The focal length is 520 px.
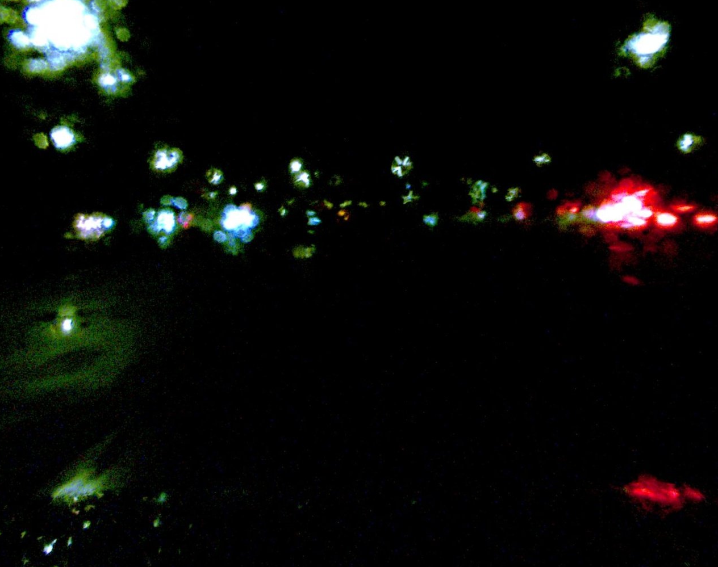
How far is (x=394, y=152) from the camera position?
60.3m

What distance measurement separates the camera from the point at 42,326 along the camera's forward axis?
8077 millimetres

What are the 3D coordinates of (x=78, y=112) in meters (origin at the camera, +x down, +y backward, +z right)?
(-9.47, -27.96, -15.53)

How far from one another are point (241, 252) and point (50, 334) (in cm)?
1332

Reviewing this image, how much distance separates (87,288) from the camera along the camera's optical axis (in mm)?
11666

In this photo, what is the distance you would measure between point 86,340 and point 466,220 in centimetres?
3105

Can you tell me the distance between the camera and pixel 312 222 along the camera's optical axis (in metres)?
37.3

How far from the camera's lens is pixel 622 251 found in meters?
9.53

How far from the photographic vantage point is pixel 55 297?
10.7m

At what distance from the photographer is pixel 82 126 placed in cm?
2326

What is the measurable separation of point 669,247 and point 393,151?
5310 centimetres

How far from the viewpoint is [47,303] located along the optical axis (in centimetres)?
983

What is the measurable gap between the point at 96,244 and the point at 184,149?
981 cm

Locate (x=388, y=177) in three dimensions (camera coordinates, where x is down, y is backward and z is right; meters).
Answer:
(-13.02, -61.82, 3.64)

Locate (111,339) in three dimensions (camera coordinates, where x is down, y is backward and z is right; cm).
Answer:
(71, -707, -326)

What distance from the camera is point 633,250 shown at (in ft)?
31.2
